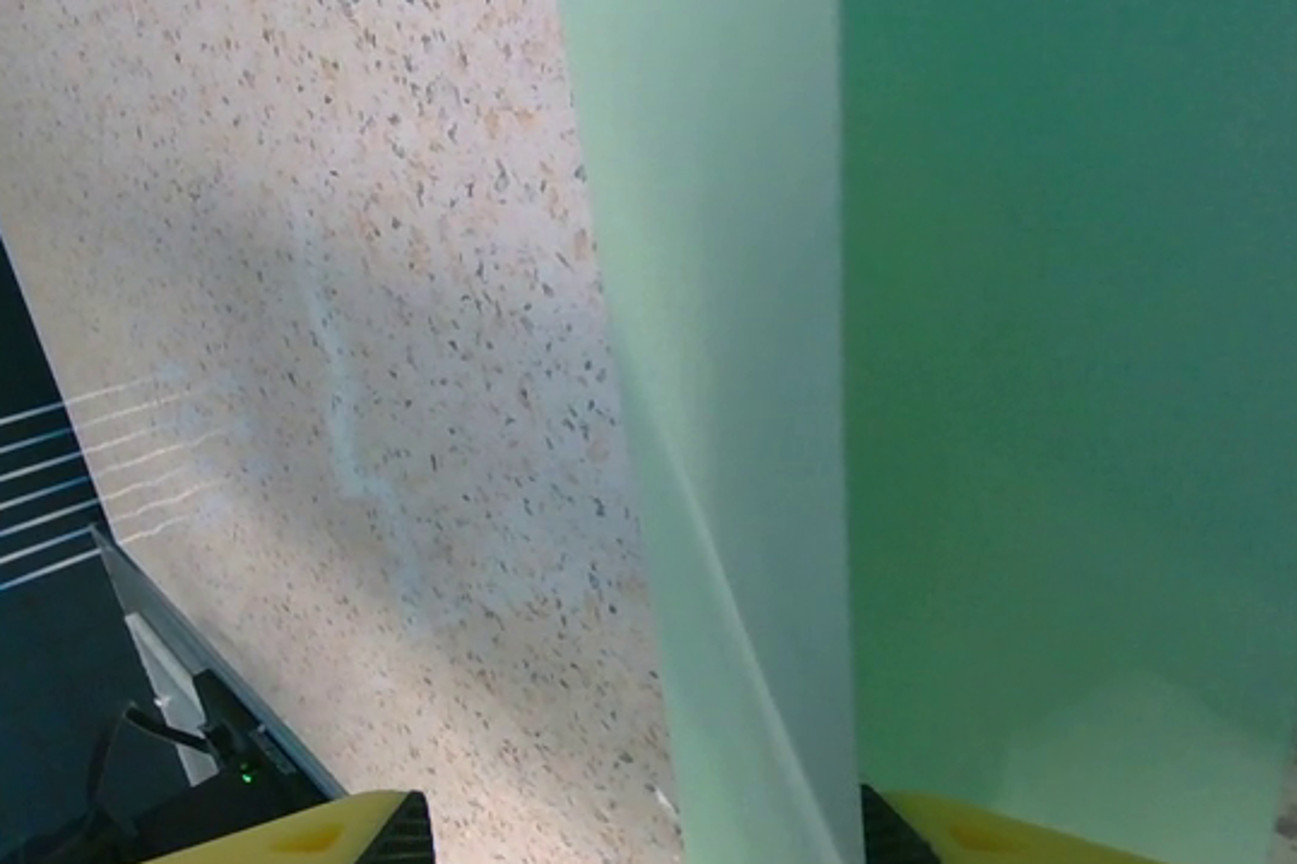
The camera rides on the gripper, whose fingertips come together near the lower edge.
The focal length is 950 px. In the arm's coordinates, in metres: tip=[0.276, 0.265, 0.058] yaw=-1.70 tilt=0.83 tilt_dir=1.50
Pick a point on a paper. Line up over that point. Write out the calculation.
Paper: pixel (1057, 333)
Going straight down, the gripper lands at: (922, 622)
Offset right in the picture ≈ 0.010 m
Offset up in the picture ≈ 0.043 m
Picture right, in the arm's axes = (cos(yaw), sin(yaw)) = (cos(-1.70), sin(-1.70)) = (-0.129, -0.992)
Picture up, in the arm's axes = (-sin(yaw), cos(yaw)) = (0.992, -0.129)
Move = offset right * picture right + offset up * picture up = 0.010 * (-0.129, -0.992) + 0.043 * (0.992, -0.129) = (0.041, -0.015) m
Target = tip + move = (0.276, 0.265) + (0.041, -0.015) = (0.317, 0.250) m
Distance to move = sqrt(0.041^2 + (-0.015)^2) = 0.044 m
Lined up before moving (within 0.02 m)? 0.044 >= 0.02, so no
